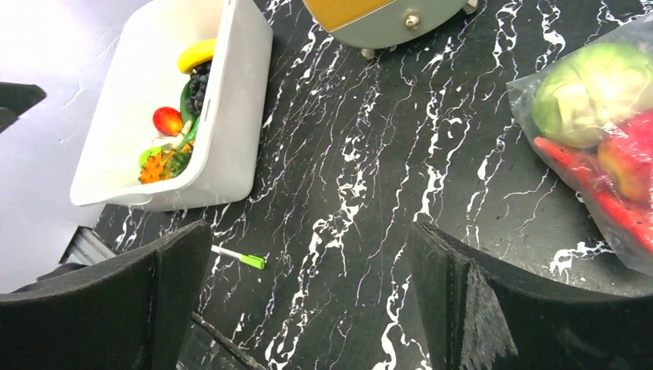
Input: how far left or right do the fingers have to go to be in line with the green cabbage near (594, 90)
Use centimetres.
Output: right: 24.4 cm
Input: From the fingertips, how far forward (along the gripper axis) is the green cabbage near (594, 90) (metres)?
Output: 0.162 m
